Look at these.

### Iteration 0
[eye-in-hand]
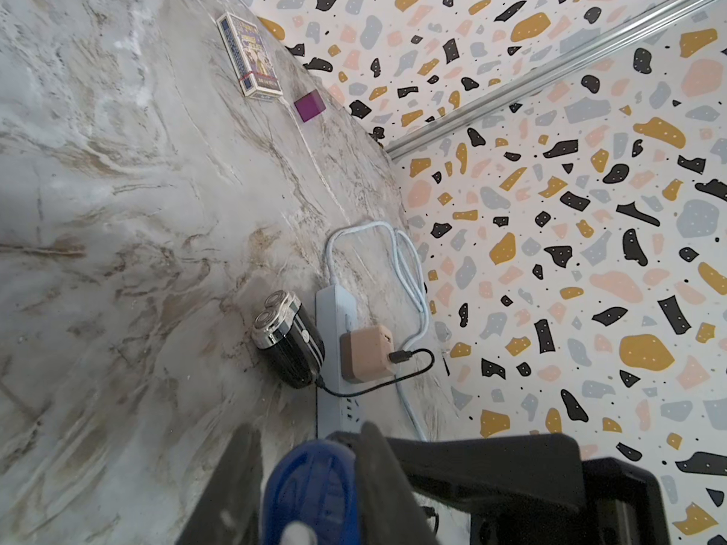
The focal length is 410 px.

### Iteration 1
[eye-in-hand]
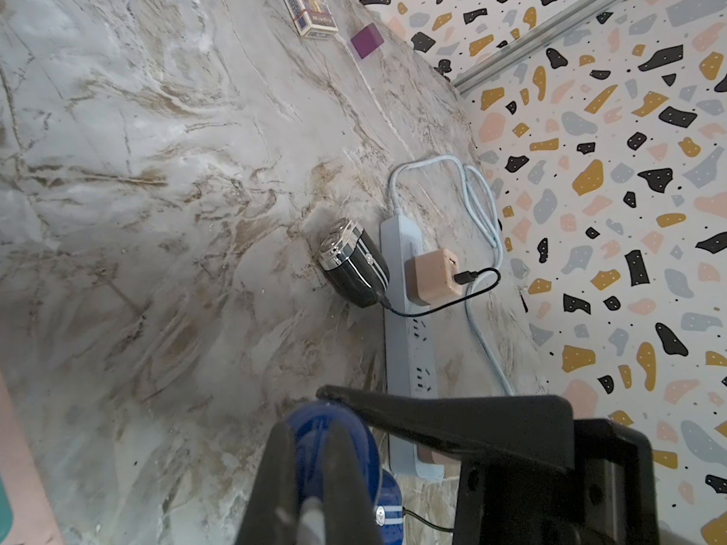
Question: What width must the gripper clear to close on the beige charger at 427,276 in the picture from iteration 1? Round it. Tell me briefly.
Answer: Just about 4 cm.

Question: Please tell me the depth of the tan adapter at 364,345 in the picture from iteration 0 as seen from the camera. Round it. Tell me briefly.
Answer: About 37 cm.

